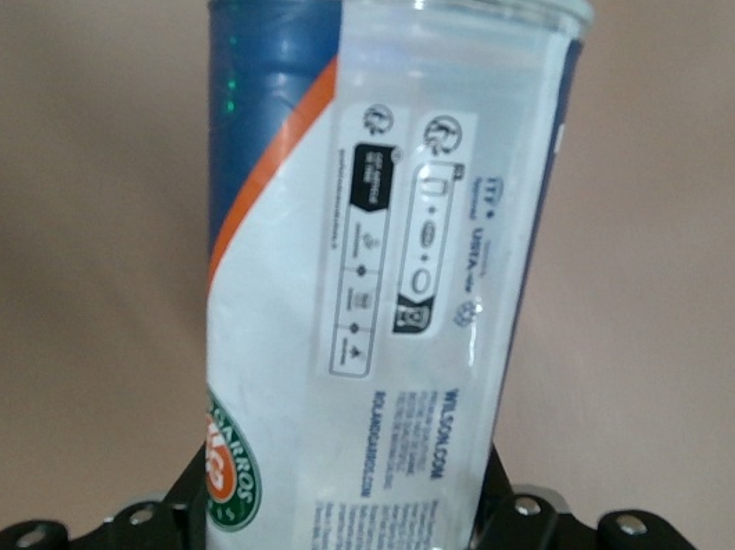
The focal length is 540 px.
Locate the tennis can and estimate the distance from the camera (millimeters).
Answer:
[382,268], 96 millimeters

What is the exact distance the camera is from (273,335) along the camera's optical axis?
0.10 metres

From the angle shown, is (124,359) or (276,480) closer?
(276,480)

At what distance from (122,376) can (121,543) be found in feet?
0.97

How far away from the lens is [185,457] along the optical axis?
37.7 cm

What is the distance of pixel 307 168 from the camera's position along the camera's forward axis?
91 mm

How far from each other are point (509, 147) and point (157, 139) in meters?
0.32

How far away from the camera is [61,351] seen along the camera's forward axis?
1.229 feet

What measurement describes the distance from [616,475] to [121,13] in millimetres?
451

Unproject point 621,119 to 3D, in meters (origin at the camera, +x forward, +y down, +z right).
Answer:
(0.338, -0.101, 0.165)

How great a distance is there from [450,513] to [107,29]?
0.37 meters

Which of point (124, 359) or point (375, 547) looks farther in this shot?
point (124, 359)

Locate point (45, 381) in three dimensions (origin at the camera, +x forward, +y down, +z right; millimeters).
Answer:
(377, 73, -222)

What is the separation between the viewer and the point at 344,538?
0.370ft

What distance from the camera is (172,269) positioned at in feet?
1.20

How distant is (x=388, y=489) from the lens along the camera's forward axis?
0.364 ft

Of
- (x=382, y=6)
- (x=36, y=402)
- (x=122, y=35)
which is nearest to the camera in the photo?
(x=382, y=6)

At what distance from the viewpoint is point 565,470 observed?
0.36m
